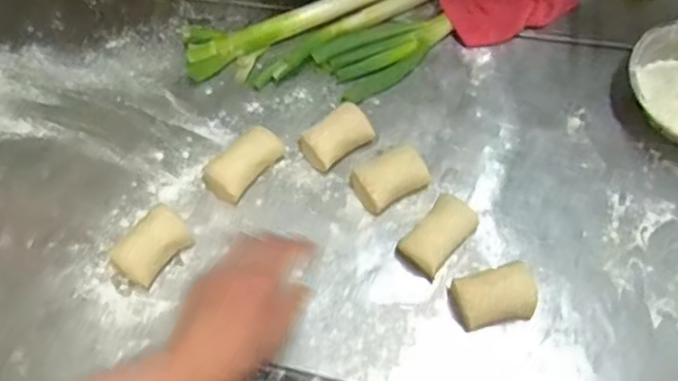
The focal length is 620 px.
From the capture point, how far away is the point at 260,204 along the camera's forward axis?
2.133ft

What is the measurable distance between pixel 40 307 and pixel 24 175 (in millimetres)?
152

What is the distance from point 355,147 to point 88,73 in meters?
0.328

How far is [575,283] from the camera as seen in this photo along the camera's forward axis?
606 mm

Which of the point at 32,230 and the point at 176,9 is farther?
the point at 176,9

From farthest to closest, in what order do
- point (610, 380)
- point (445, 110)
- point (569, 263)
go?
point (445, 110) → point (569, 263) → point (610, 380)

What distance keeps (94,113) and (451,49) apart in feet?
1.378

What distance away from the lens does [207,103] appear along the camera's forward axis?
27.81 inches

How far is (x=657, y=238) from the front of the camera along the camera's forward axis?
62.2cm

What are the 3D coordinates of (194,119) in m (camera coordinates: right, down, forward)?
(-0.162, -0.080, 0.697)

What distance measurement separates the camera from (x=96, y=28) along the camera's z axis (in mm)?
757

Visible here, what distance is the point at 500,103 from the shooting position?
0.700 metres

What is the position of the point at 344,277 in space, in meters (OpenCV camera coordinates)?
(0.006, 0.086, 0.610)

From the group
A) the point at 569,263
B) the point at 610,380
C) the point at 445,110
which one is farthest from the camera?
the point at 445,110

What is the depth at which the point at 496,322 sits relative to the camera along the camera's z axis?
1.896 feet

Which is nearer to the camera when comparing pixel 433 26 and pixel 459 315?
pixel 459 315

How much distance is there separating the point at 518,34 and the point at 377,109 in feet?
0.654

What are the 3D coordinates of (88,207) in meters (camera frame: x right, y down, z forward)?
(-0.260, 0.017, 0.649)

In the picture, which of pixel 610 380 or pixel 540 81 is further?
pixel 540 81

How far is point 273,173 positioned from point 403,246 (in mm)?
161

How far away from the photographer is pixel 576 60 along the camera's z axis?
0.726 m

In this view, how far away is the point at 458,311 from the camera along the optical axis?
0.582m

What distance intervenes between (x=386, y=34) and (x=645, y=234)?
1.186 ft
